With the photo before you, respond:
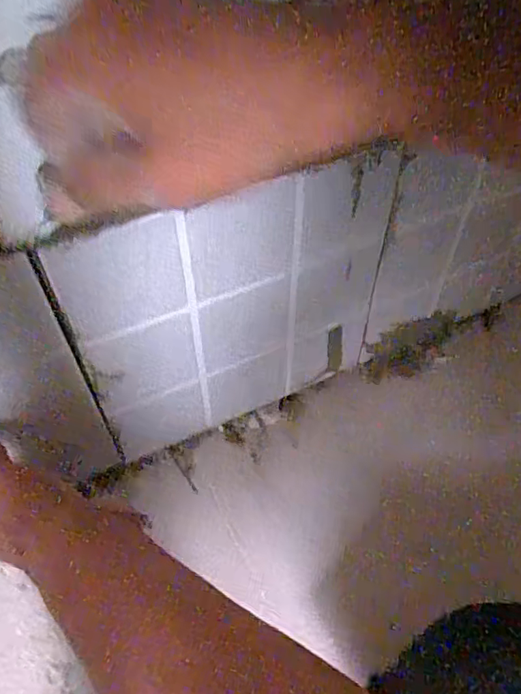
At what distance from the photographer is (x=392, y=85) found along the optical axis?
29.8cm

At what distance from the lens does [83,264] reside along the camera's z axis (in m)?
0.316

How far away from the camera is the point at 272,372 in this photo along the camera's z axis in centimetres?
49.7

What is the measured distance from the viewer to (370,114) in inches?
12.55

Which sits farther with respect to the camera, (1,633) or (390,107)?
(1,633)

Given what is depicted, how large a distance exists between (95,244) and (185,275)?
0.067 m

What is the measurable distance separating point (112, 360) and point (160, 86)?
0.613 feet

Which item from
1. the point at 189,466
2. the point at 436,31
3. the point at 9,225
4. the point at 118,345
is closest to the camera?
the point at 436,31

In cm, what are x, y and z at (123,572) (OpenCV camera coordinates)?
(-7.2, 11.8, 28.1)

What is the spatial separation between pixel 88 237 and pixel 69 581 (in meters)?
0.185

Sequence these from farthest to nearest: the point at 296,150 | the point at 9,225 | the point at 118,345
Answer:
the point at 118,345, the point at 296,150, the point at 9,225

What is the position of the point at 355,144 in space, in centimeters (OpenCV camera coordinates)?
(6.1, -12.9, 34.0)

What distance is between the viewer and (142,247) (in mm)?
323

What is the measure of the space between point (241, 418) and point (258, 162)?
263mm

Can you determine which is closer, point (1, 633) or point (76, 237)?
point (76, 237)

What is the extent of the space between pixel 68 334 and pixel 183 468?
0.192 m

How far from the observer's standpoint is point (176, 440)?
0.496m

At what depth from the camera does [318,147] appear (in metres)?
0.338

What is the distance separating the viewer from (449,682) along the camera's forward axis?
0.341m

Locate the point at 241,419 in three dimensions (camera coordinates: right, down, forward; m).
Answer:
(-0.019, 0.071, 0.521)

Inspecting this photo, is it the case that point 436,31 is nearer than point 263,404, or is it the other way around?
point 436,31

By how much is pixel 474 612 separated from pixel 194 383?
0.267m

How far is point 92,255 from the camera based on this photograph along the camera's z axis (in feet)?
1.028
